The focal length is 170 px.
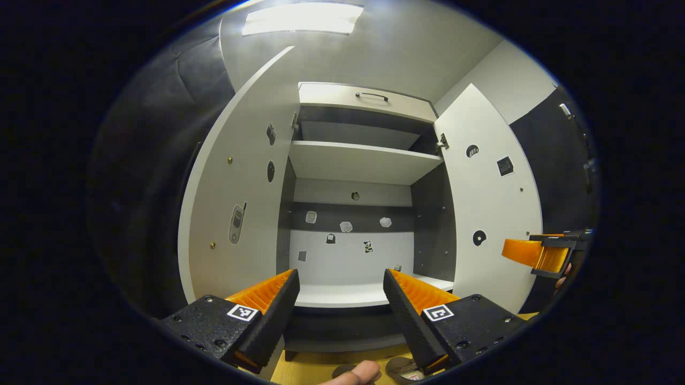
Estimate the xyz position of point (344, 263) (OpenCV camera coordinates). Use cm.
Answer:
(0.7, 28.5, 58.5)

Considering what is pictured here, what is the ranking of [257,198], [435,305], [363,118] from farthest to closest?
[363,118] → [257,198] → [435,305]

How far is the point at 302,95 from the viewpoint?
48.8cm

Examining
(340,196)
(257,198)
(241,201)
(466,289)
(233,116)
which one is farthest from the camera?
(340,196)

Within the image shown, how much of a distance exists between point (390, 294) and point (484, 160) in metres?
0.380

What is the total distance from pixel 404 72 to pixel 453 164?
113.7 centimetres

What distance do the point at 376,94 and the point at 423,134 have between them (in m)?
0.245

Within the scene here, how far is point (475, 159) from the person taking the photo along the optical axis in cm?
31.5

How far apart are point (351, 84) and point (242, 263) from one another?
0.718 meters

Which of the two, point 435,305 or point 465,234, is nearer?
point 435,305

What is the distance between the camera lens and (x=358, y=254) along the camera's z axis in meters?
0.599

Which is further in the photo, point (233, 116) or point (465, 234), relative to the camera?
point (465, 234)

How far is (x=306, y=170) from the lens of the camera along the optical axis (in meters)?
0.603

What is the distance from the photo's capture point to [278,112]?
27.4 centimetres

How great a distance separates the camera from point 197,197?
0.318ft

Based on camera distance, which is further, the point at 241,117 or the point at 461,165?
the point at 461,165

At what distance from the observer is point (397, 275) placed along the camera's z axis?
0.417ft

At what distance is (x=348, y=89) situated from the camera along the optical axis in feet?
1.716

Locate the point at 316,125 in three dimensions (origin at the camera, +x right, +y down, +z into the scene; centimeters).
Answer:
(-9.5, -29.4, 57.5)

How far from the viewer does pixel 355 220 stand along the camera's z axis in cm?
63.2

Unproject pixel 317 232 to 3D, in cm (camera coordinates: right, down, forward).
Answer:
(-9.3, 15.2, 60.9)

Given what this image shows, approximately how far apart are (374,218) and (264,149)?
19.75 inches

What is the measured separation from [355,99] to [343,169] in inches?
11.31
